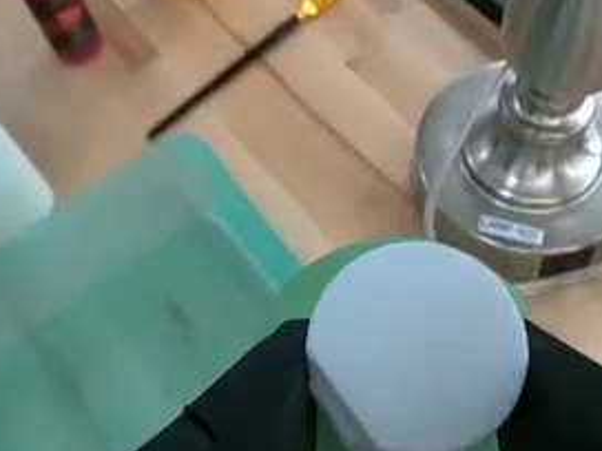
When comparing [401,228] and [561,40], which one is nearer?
[561,40]

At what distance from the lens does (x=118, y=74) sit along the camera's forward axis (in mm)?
485

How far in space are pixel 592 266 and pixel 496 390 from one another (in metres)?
0.316

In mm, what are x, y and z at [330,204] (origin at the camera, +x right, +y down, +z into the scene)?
(19, -12, 424)

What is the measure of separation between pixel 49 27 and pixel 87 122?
63 mm

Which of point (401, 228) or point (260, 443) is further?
point (401, 228)

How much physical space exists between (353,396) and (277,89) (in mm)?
395

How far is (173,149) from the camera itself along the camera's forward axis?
37.5 centimetres

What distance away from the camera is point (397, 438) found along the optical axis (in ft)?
0.279

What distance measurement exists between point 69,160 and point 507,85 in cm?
27.0

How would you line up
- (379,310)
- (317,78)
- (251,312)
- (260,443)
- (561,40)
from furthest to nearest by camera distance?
(317,78) > (251,312) > (561,40) > (379,310) > (260,443)

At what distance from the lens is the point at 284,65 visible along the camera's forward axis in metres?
0.475

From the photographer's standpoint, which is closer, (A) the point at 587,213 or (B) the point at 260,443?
(B) the point at 260,443

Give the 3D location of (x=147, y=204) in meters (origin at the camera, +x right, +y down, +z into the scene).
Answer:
(-0.082, -0.011, 0.395)

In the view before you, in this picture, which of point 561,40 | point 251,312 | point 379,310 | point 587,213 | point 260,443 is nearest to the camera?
point 260,443

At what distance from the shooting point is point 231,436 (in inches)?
2.69

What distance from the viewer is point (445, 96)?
40.8 centimetres

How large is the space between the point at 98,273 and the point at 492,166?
0.225 metres

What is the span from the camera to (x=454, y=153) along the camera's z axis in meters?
0.384

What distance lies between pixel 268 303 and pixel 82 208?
0.109m

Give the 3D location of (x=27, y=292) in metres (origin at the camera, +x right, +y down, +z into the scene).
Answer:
(-0.144, 0.036, 0.388)

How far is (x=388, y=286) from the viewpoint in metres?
0.092

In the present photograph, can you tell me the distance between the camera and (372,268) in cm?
9.4
